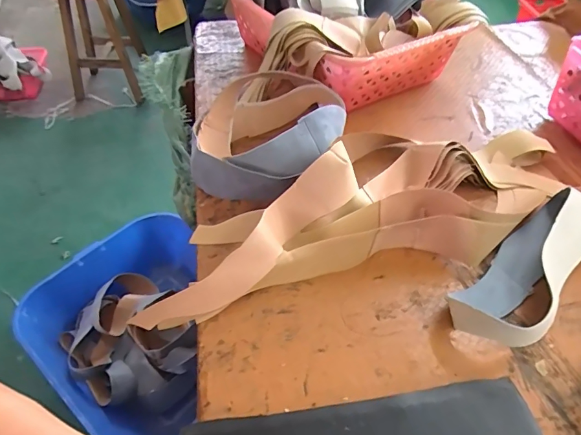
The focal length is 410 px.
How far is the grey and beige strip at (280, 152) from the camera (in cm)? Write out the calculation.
Edge pixels: (192, 132), (343, 132)
Actual size ≈ 22.1 cm
Size in the image = 343 − 192 = 151 px
Depth = focal length × actual size / size in the image = 410 × 22.1 / 151 = 60.0 cm
